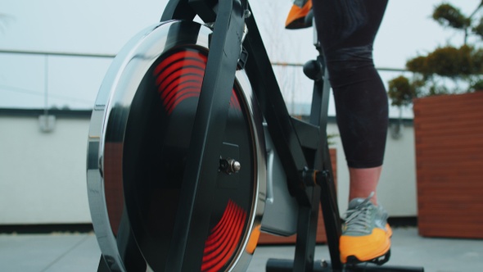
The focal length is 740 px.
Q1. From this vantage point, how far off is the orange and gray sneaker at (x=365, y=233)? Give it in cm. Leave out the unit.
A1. 151.3

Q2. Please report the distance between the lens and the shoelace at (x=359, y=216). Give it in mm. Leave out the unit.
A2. 1531

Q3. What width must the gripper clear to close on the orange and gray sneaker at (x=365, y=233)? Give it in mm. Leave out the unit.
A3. 101

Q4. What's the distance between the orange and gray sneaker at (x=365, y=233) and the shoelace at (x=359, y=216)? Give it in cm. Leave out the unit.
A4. 3.9

